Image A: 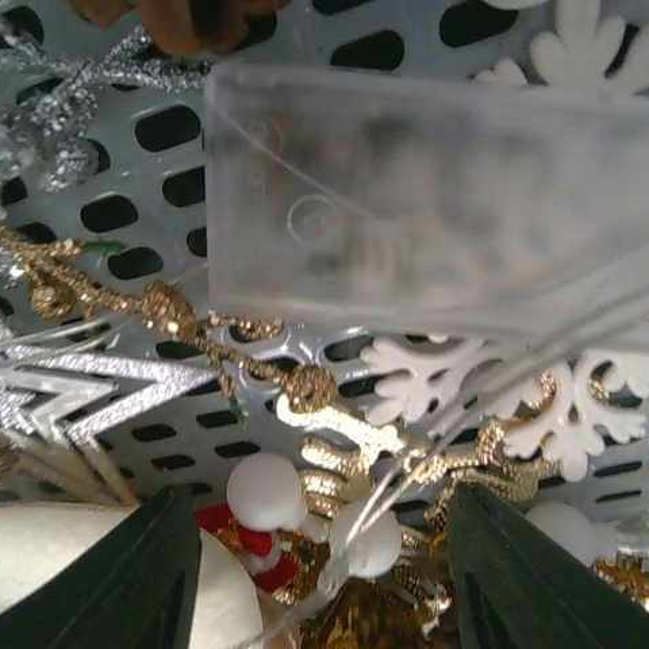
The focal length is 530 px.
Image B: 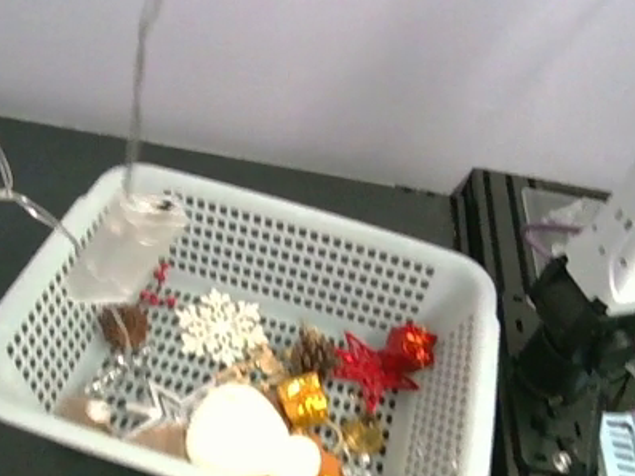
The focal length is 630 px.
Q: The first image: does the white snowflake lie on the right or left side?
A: right
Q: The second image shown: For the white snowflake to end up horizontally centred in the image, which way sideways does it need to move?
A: right
